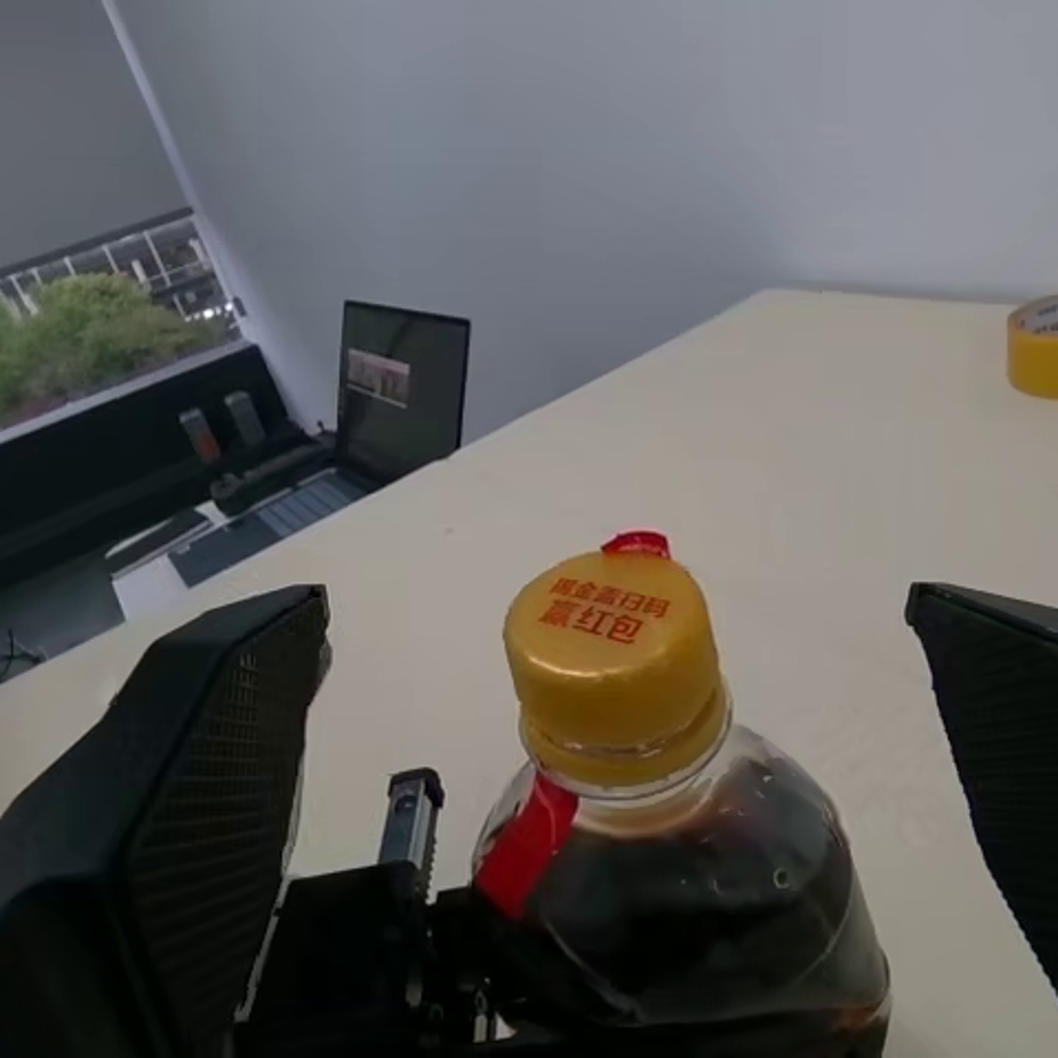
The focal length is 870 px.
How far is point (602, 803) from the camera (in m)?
0.114
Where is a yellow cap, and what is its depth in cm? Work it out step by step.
Position in the image: (611, 649)
Edges: (590, 553), (639, 783)
Size in the image = sqrt((639 - 590)**2 + (783 - 553)**2) = 235 px
True size ~ 3.0 cm
Distance = focal length * true size / size in the image = 870 * 3.0 / 235 = 11.1 cm
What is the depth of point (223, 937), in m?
0.071
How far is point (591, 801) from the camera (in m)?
0.115
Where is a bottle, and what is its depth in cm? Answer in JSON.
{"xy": [664, 880], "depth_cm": 11.6}
